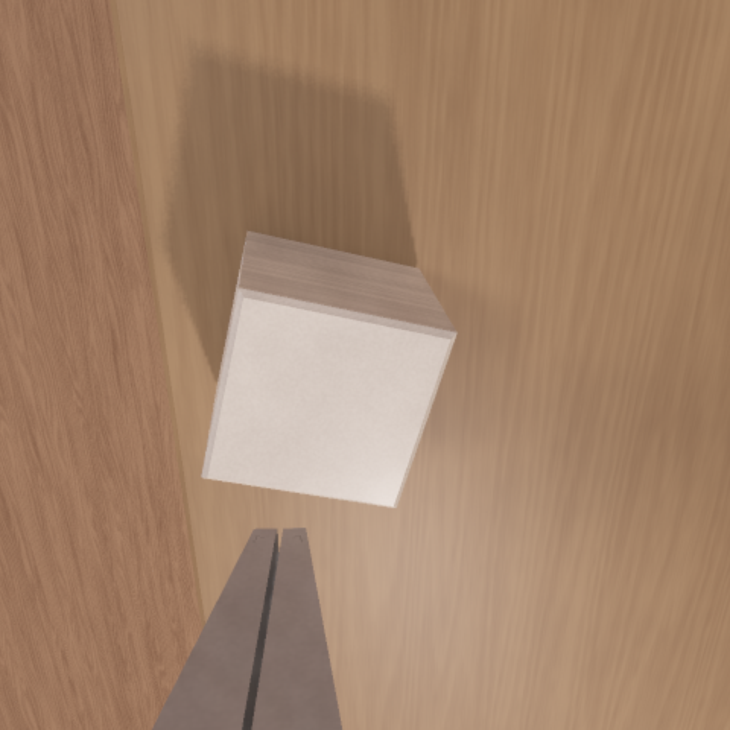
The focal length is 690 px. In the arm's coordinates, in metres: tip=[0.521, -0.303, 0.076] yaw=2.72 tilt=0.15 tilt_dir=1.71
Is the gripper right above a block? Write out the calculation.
Block: pixel (326, 373)
Going straight down, the gripper lands at: (280, 362)
Offset right in the image ~ 0.011 m
Offset up in the image ~ -0.004 m
Image right, in the arm's axes = (cos(yaw), sin(yaw)) = (cos(2.72), sin(2.72)) = (-0.912, 0.409)
Image up, in the arm's axes = (-sin(yaw), cos(yaw)) = (-0.409, -0.912)
Move = offset right * image right + offset up * image up = 0.011 * (-0.912, 0.409) + (-0.004) * (-0.409, -0.912) = (-0.008, 0.008) m
Target = tip + move = (0.521, -0.303) + (-0.008, 0.008) = (0.513, -0.295) m
Distance to move = sqrt((-0.008)**2 + 0.008**2) = 0.011 m
Lined up (within 0.02 m)? 0.011 < 0.02, so yes
